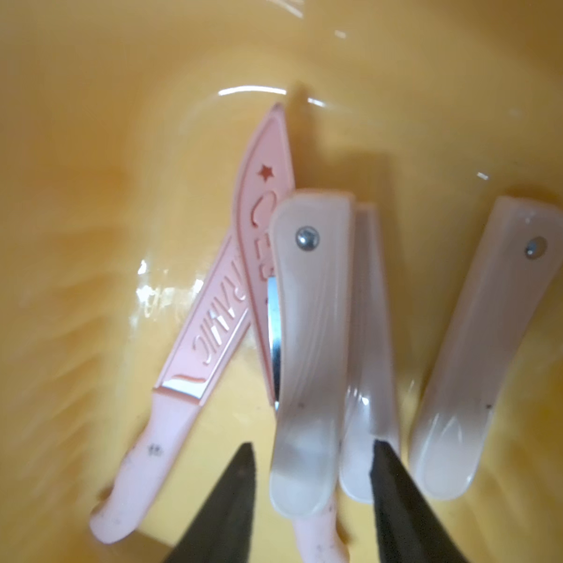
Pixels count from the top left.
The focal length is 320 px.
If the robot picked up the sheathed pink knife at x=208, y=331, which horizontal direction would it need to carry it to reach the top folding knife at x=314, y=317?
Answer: right
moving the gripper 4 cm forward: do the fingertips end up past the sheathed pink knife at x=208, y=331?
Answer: yes
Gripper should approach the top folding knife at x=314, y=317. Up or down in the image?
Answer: up
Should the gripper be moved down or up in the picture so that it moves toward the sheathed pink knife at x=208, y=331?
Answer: up
